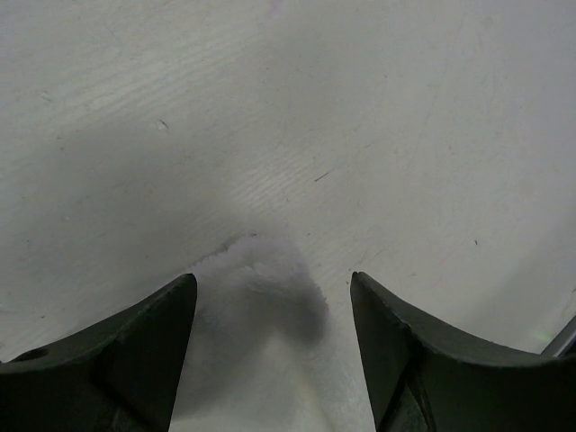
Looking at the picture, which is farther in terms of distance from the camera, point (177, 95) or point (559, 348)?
point (559, 348)

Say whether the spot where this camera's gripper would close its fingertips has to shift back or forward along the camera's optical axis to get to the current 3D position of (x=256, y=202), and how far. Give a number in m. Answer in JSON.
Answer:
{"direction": "forward", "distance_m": 0.027}

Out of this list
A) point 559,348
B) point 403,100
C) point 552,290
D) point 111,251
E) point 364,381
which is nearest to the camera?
point 111,251

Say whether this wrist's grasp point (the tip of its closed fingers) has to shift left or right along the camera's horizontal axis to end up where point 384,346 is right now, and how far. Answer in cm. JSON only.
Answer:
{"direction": "right", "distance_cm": 3.4}

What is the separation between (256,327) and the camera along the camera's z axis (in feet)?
0.62

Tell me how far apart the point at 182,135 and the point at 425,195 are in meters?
0.15

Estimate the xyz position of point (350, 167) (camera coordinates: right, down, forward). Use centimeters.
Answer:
(3.2, -2.8, 19.6)

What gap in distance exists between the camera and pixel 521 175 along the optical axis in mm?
267

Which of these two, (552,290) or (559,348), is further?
(559,348)

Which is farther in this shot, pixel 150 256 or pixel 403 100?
pixel 403 100

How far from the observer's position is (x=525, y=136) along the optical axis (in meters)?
0.26

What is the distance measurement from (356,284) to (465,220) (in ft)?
0.48

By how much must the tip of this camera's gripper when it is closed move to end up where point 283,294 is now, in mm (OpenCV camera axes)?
(3, 17, 44)

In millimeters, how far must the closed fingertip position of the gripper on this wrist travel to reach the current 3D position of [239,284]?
38

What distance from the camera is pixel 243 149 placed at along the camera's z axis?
167mm

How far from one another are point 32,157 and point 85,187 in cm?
2.0

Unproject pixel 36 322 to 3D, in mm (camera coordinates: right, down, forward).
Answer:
(-105, 42, 142)

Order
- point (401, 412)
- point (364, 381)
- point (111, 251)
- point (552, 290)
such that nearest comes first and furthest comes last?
point (401, 412) < point (111, 251) < point (364, 381) < point (552, 290)

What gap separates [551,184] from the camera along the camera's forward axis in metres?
0.29

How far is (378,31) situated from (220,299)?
0.537ft

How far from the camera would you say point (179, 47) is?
14.6 cm

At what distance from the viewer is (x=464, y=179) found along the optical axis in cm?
23.9

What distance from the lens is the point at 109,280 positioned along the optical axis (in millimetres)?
151

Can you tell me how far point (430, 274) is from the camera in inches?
9.54

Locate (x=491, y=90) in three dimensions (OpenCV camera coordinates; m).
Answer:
(0.134, -0.087, 0.234)

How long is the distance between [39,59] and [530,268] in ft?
1.17

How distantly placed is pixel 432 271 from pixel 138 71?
8.34 inches
